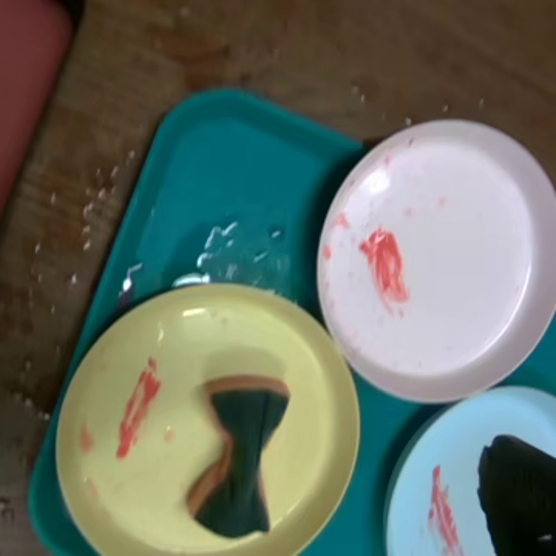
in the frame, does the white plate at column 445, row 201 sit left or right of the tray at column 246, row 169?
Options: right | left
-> right
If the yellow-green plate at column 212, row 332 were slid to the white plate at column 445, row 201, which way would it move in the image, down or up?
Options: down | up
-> up
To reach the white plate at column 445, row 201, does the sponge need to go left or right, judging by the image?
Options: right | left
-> right
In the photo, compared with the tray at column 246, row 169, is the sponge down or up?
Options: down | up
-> down
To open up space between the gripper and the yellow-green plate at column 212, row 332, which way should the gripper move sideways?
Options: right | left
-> right
